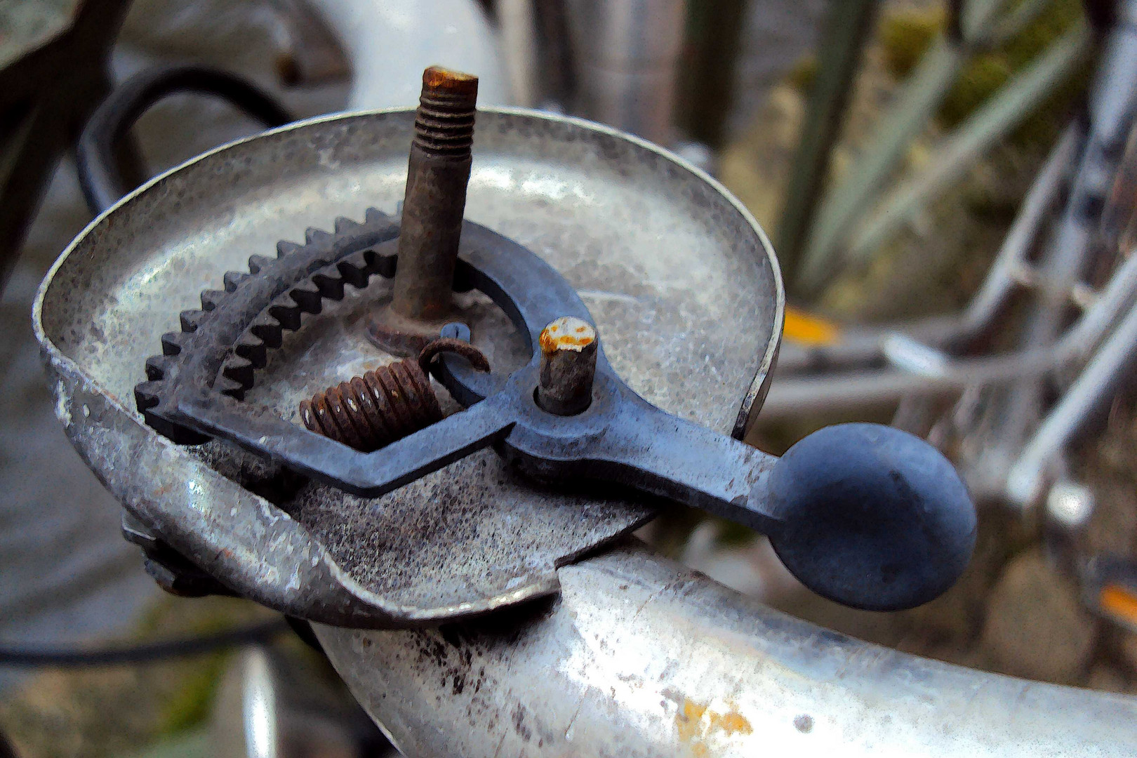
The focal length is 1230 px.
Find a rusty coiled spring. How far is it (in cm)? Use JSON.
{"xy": [384, 399], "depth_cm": 9.1}
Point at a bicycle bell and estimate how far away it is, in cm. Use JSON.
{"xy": [451, 368], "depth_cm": 9.7}
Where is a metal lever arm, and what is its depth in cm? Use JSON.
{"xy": [617, 435], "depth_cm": 9.1}
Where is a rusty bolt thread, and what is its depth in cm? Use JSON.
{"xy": [434, 196], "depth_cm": 9.8}
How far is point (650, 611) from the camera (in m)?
0.09
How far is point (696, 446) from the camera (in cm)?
9.0
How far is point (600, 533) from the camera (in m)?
0.09
